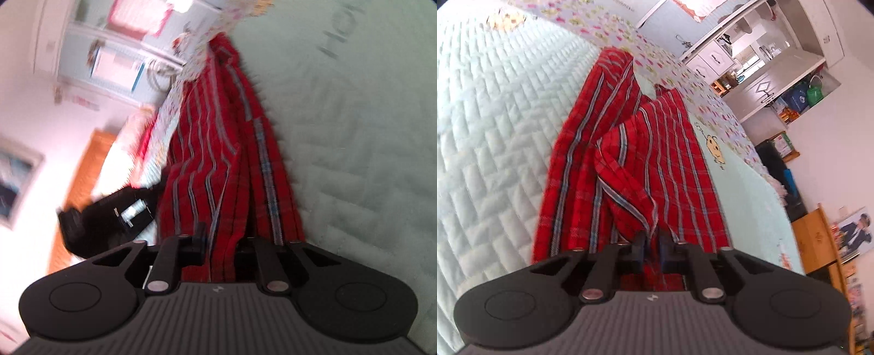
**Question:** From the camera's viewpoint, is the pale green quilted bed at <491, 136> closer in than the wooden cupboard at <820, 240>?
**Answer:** yep

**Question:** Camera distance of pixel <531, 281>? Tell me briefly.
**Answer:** Maybe 0.062 m.

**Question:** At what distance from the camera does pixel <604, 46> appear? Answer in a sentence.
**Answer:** That's 0.403 m.

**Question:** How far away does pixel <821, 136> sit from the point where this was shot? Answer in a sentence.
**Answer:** Pixel <821, 136> sits about 1.643 m away.

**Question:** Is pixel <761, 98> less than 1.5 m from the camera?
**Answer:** nope

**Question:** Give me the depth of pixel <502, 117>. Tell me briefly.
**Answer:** About 0.142 m from the camera.

